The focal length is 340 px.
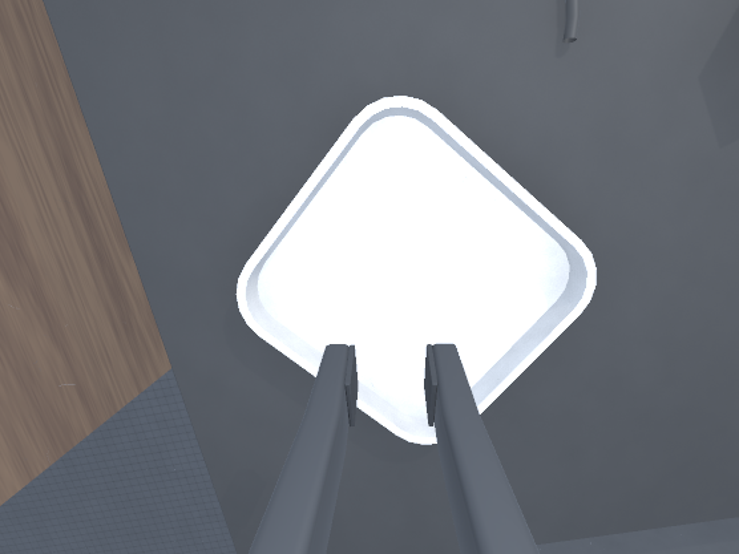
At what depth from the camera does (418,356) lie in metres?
0.20

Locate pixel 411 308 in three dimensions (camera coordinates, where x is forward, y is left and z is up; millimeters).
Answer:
(195, -25, -18)

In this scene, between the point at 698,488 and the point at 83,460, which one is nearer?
the point at 698,488

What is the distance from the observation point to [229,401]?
8.60 inches

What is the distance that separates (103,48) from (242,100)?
72 mm

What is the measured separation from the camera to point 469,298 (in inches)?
7.56

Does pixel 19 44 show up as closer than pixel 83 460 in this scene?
Yes

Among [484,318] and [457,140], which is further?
[484,318]

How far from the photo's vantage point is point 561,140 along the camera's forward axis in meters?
0.17

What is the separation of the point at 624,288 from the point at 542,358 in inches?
2.37

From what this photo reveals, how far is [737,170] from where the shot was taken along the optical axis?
6.77 inches

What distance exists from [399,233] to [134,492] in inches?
57.39

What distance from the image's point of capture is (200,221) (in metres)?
0.19

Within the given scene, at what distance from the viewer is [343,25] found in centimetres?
16.6

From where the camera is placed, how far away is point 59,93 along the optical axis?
1.914 feet

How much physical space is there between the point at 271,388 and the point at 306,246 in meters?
0.09

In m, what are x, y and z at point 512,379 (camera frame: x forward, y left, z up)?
(0.184, -0.079, -0.056)

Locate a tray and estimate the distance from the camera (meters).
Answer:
[415, 265], 0.189 meters
